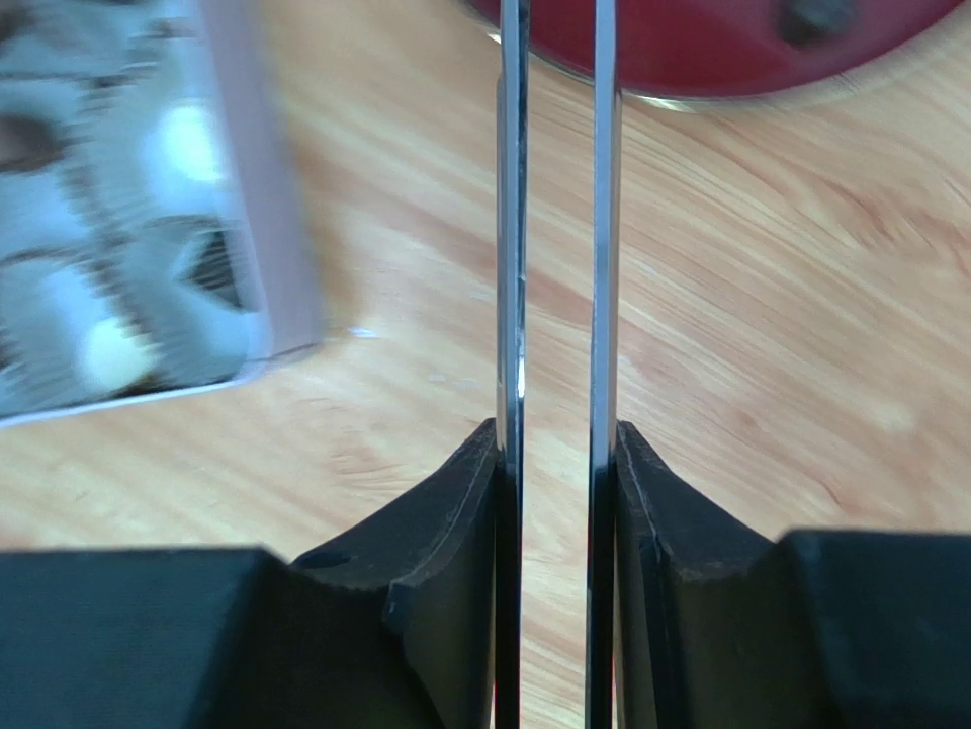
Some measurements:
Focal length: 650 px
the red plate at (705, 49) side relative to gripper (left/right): right
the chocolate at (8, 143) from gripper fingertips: 24.0 centimetres
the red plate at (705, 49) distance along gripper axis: 18.6 centimetres
